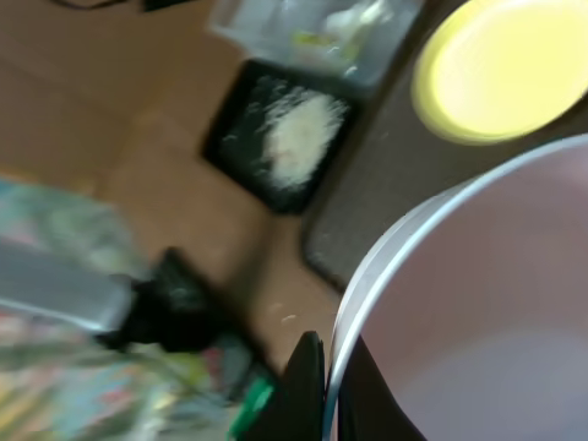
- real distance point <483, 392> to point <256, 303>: 451mm
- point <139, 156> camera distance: 935mm
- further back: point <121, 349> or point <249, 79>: Point <249, 79>
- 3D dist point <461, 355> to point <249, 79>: 649mm
